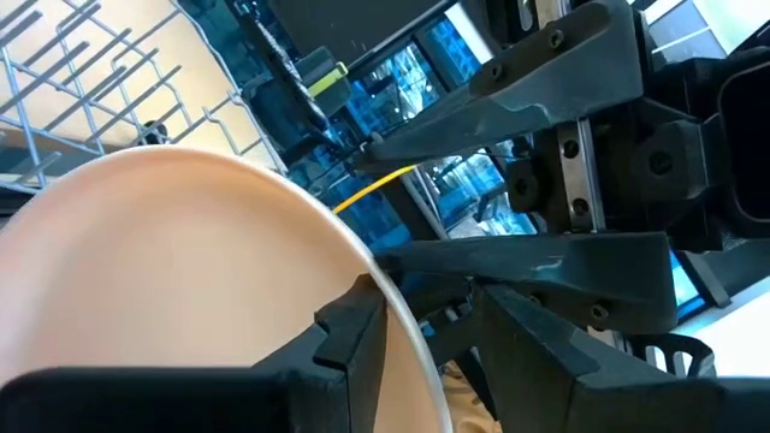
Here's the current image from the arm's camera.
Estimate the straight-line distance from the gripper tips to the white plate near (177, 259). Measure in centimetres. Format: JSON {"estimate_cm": 9.5}
